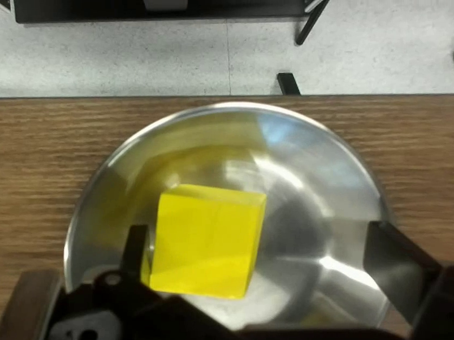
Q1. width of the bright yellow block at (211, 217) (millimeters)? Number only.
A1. 41

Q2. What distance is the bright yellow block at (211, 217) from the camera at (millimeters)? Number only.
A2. 154

